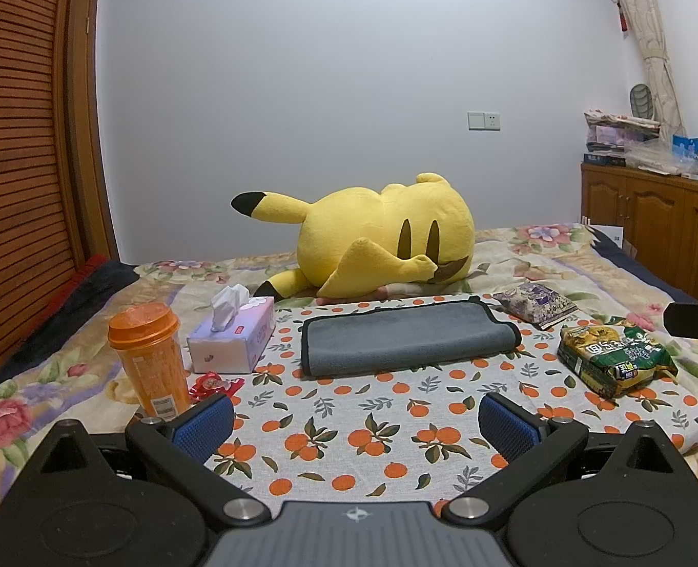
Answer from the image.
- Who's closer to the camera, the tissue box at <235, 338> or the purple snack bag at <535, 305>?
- The tissue box
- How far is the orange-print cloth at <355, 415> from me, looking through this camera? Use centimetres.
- 39.1 centimetres
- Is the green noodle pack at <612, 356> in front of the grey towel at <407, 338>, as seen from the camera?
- Yes
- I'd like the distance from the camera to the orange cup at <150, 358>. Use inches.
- 13.3 inches
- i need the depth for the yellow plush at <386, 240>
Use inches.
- 29.9 inches
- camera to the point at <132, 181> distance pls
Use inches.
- 66.9 inches
